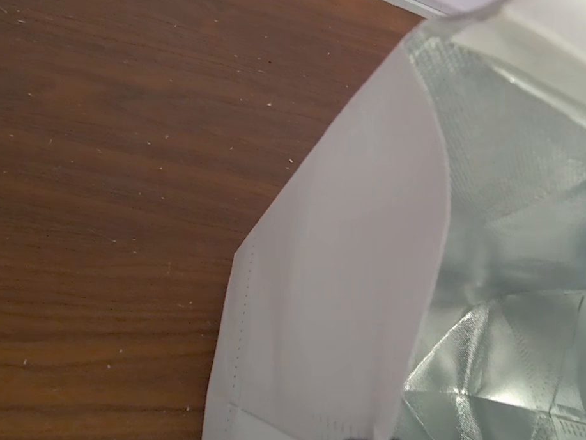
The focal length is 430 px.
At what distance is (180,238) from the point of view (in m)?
0.33

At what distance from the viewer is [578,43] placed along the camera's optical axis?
63mm

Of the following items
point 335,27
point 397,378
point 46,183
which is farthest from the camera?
point 335,27

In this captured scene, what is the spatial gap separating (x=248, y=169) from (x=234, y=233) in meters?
0.05

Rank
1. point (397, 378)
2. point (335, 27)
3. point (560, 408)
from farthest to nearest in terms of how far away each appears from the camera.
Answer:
1. point (335, 27)
2. point (560, 408)
3. point (397, 378)

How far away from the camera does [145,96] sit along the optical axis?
13.76 inches

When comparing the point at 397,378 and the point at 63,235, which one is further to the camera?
the point at 63,235

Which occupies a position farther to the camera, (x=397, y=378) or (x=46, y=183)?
(x=46, y=183)

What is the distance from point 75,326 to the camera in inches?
11.60

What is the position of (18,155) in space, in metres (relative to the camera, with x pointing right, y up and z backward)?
(-0.172, 0.041, -0.312)

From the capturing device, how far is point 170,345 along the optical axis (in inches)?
12.08

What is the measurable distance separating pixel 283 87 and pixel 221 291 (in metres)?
0.18

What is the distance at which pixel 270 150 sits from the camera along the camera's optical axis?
37.1 cm

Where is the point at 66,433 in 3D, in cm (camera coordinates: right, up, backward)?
(-12.4, -11.2, -27.8)

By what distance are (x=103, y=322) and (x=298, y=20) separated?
0.30 metres

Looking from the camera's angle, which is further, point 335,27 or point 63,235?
point 335,27

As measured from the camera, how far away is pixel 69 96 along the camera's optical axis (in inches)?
13.09

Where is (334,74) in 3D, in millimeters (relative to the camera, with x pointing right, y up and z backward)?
(43, 135, -419)

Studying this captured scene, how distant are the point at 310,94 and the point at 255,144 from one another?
78mm

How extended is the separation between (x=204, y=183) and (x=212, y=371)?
12.9 cm

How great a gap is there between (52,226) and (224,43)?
191 mm

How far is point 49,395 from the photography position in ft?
0.92

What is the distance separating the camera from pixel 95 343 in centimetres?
29.5
